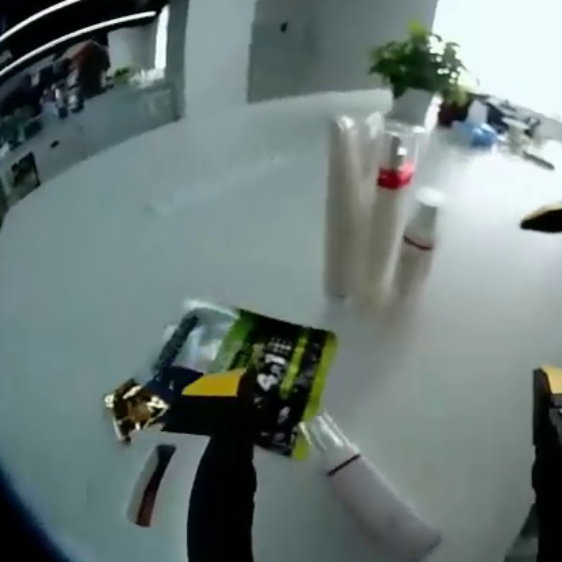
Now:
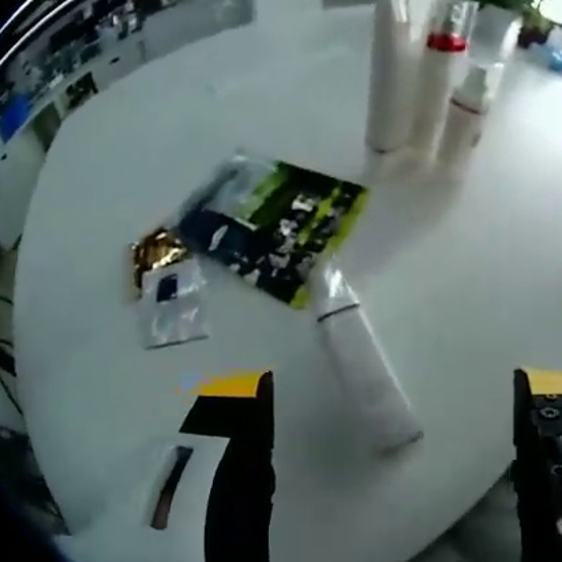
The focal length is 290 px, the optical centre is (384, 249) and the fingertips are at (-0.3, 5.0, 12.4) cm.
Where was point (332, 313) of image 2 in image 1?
[339, 467]
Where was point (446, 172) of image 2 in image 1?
[402, 302]
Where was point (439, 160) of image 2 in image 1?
[395, 292]
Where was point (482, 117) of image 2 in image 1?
[432, 251]
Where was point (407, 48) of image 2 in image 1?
[360, 196]
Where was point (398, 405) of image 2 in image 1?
[418, 527]
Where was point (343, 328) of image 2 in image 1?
[353, 478]
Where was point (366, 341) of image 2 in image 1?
[376, 485]
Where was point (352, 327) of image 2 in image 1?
[362, 475]
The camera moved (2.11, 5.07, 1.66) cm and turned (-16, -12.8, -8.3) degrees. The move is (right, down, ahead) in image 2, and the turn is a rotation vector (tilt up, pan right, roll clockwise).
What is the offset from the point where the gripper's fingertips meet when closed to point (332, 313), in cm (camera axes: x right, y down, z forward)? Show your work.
In image 1: (339, 467)
Lens distortion: too large to triangulate
Estimated depth ≈ 15.8 cm
Right of the camera = (x - centre x) * depth / focal length = (332 - 384) * 15.8 / 290 = -2.8 cm
Down from the camera = (y - centre y) * depth / focal length = (313 - 249) * 15.8 / 290 = 3.5 cm
From the fingertips = (right, down, depth) - fingertips = (-2.8, 3.5, 15.8) - (-0.3, 5.0, 12.4) = (-2.5, -1.5, 3.4) cm
Between the fingers? no
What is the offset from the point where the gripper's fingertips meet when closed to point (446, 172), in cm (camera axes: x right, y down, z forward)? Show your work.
In image 1: (402, 302)
Lens distortion: small
Corrected for the turn = (402, 302) rotated by (16, 12.8, 8.3) degrees = (466, 228)
Parallax in y = 228 - 172 = 56 px
Pixels from centre = 228 - 249 = -21 px
Depth = (focal length * move down - pixels from centre * move ahead) / parallax = (290 * 5.07 - (-21) * 1.66) / 56 = (1470.3 - (-34.86)) / 56 = 1505.16 / 56 = 26.9 cm
Right of the camera ≈ 6.0 cm
Down from the camera ≈ -7.5 cm
From the fingertips = (right, down, depth) - fingertips = (6.0, -7.5, 26.9) - (-0.3, 5.0, 12.4) = (6.3, -12.5, 14.5) cm
Between the fingers? no
